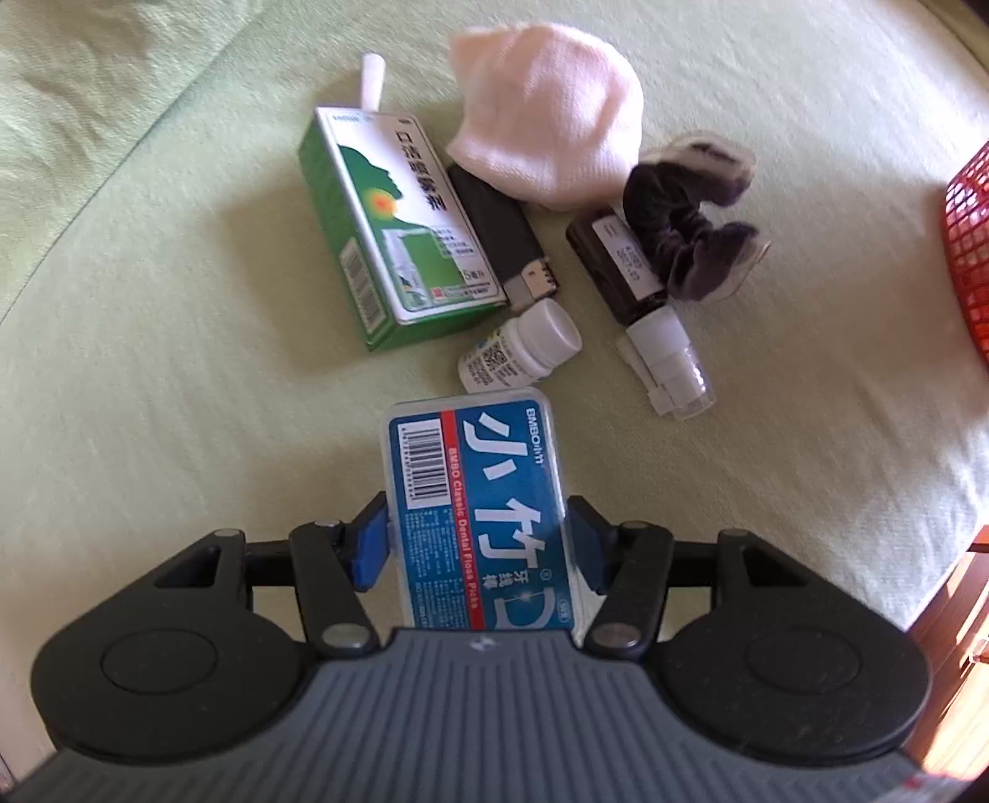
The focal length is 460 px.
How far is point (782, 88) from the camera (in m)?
0.185
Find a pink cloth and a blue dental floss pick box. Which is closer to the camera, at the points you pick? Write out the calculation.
Pink cloth: at (547, 118), depth: about 17.2 cm
Blue dental floss pick box: at (483, 507), depth: about 12.6 cm
Compare the depths: 12.6 < 17.2
Closer: blue dental floss pick box
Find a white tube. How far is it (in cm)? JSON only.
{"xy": [373, 81], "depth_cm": 21.5}
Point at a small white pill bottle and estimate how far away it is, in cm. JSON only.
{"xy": [520, 356], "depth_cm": 17.1}
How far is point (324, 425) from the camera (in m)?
0.186
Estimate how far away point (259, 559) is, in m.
0.086
